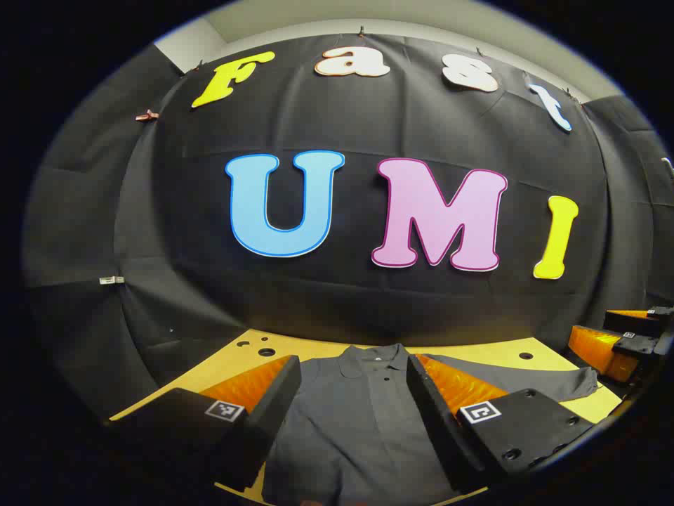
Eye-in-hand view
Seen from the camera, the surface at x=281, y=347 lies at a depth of 61.9 centimeters.
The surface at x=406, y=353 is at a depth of 57.0 centimeters.
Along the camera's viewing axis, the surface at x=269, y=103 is 50.4 centimeters out.
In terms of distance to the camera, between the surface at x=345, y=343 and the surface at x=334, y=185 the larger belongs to the surface at x=345, y=343.
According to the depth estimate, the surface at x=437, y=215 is 49.8 centimeters from the camera.
